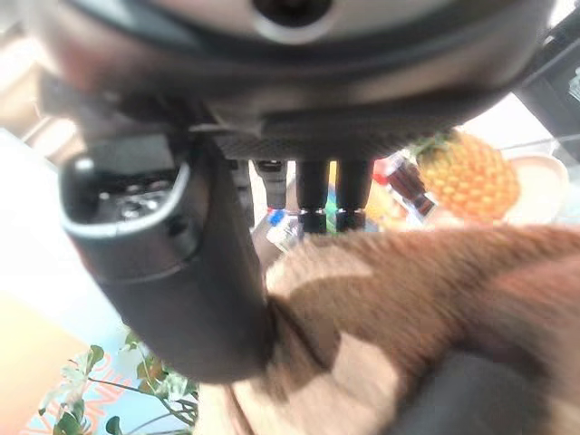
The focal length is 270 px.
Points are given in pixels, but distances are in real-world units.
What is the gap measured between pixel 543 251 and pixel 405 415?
56 mm

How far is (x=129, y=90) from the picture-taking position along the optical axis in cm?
4.9

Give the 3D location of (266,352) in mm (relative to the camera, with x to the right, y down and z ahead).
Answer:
(-7, 39, 86)

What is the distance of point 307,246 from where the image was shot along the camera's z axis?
0.327ft

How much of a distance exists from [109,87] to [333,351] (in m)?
0.082

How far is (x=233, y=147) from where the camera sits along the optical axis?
0.068 m

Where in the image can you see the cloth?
[435, 299]

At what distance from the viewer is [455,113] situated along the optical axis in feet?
0.183

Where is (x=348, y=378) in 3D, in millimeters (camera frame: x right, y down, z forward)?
(17, 42, 76)

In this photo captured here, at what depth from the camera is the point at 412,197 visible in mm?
604

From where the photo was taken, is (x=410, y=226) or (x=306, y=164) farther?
(x=410, y=226)

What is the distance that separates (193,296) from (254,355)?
1.23 inches

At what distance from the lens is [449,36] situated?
0.146 feet

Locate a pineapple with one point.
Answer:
(468, 173)

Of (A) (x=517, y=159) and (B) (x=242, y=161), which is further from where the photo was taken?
(A) (x=517, y=159)

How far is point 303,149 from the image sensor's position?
7.2 cm

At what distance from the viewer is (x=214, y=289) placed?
6.6 centimetres

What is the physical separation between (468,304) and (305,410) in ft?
0.175
